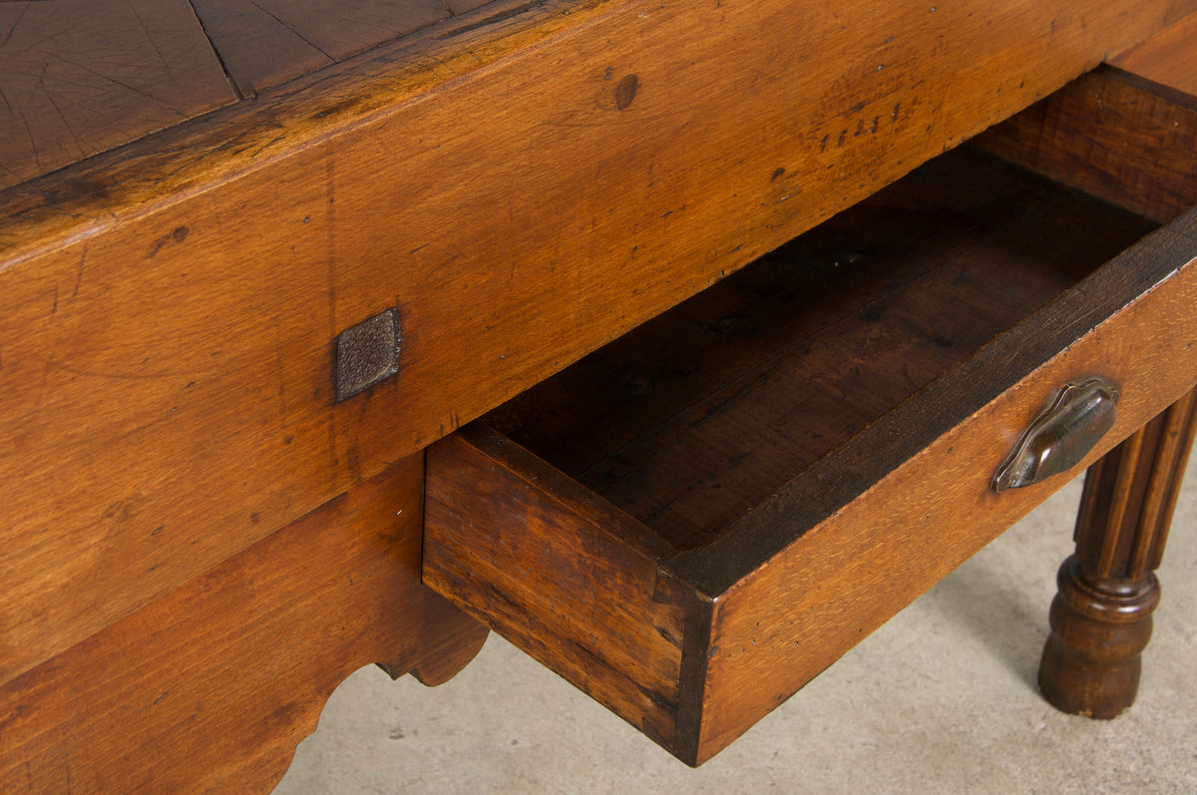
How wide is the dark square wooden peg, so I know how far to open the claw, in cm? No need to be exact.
Best guess: 3 centimeters.
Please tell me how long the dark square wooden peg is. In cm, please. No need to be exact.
That's around 5 centimeters.
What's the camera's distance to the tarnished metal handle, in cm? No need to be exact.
The tarnished metal handle sits about 130 centimeters away.
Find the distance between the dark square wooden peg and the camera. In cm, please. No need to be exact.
I'd say 114 centimeters.
